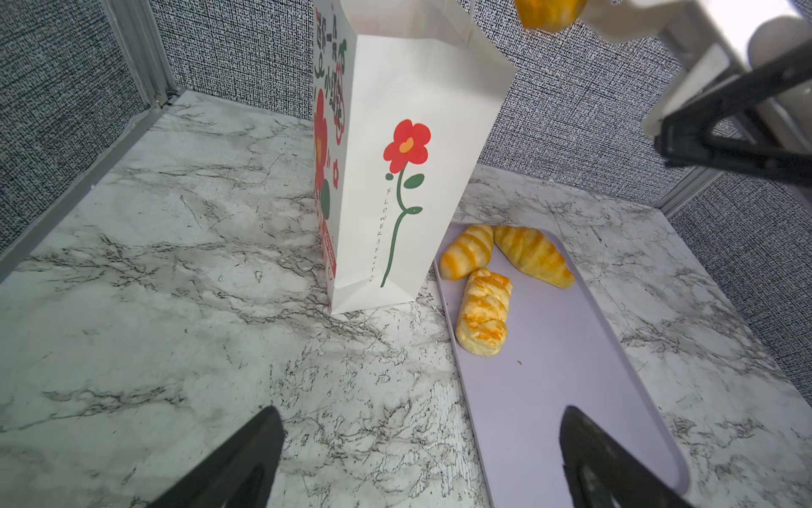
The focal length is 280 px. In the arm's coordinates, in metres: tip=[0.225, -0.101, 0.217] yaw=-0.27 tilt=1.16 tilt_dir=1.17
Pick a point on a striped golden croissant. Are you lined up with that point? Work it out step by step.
Striped golden croissant: pixel (528, 249)
Spot straight below the gripper: (347, 476)
Gap right in the image ≈ 0.237 m
Gap up in the image ≈ 0.270 m
Image right, in the arm's axes = (cos(yaw), sin(yaw)) = (cos(-0.27), sin(-0.27)) = (0.964, -0.267)
Image up, in the arm's axes = (-sin(yaw), cos(yaw)) = (0.267, 0.964)
Move = gap right × image right + gap up × image up = 0.237 × (0.964, -0.267) + 0.270 × (0.267, 0.964) = (0.301, 0.197) m
Target = tip + move = (0.225, -0.101) + (0.301, 0.197) = (0.526, 0.096) m
Distance to move = √(0.301² + 0.197²) = 0.360 m
Lined up (within 0.02 m)? 0.360 ≥ 0.02, so no
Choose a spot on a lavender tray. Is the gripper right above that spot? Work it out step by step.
Lavender tray: pixel (562, 364)
Spot straight below the gripper: (347, 476)
Gap right in the image ≈ 0.270 m
Gap up in the image ≈ 0.117 m
Image right, in the arm's axes = (cos(yaw), sin(yaw)) = (cos(-0.27), sin(-0.27)) = (0.964, -0.267)
Image up, in the arm's axes = (-sin(yaw), cos(yaw)) = (0.267, 0.964)
Move = gap right × image right + gap up × image up = 0.270 × (0.964, -0.267) + 0.117 × (0.267, 0.964) = (0.292, 0.041) m
Target = tip + move = (0.225, -0.101) + (0.292, 0.041) = (0.517, -0.060) m
Distance to move = √(0.292² + 0.041²) = 0.295 m
Lined up (within 0.02 m)? 0.295 ≥ 0.02, so no
